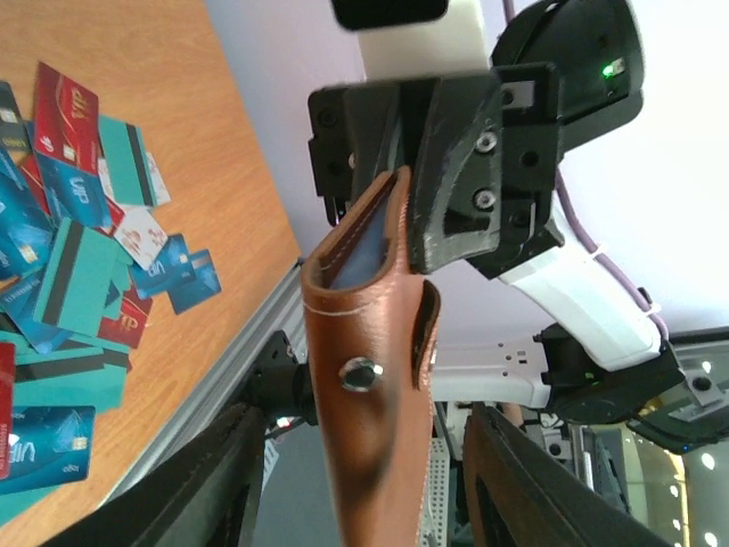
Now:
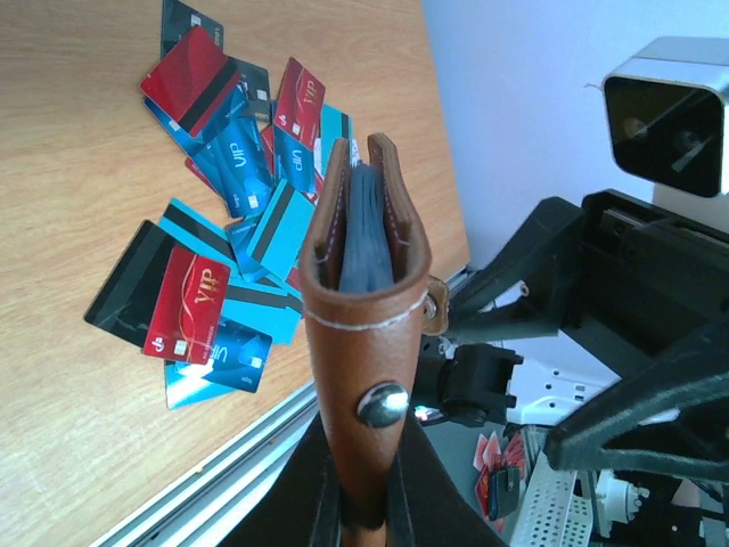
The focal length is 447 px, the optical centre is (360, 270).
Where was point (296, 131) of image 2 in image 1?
[70, 155]
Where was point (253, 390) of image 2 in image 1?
[82, 476]
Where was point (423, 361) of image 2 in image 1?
[272, 373]
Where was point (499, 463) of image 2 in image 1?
hidden
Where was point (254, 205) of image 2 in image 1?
[31, 258]
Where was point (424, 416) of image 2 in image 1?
[286, 422]
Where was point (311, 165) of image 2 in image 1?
[100, 193]
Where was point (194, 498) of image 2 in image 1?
out of view
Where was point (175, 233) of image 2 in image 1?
out of view
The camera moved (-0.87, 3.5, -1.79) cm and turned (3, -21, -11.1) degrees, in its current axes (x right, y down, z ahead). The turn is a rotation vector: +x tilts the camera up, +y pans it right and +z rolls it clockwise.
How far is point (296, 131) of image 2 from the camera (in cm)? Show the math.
In image 1: (70, 155)
Lens distortion: small
With the camera's turn undone = (70, 155) rotated by (-3, 21, 11.1) degrees = (287, 162)
Disparity in y = 162 - 131 = 31 px
Pixels from centre = 162 - 270 = -108 px
Depth = (focal length · move down - pixels from centre · move ahead) / disparity = (447 · 3.5 - (-108) · (-1.79)) / 31 = (1564.5 - 193.32) / 31 = 1371.18 / 31 = 44.2 cm
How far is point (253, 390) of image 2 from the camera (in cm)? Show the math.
In image 1: (82, 476)
Lens distortion: small
With the camera's turn undone = (82, 476) rotated by (-3, 21, 11.1) degrees = (240, 436)
Disparity in y = 436 - 390 = 46 px
Pixels from centre = 436 - 270 = 166 px
Depth = (focal length · move down - pixels from centre · move ahead) / disparity = (447 · 3.5 - 166 · (-1.79)) / 46 = (1564.5 - (-297.14)) / 46 = 1861.64 / 46 = 40.5 cm
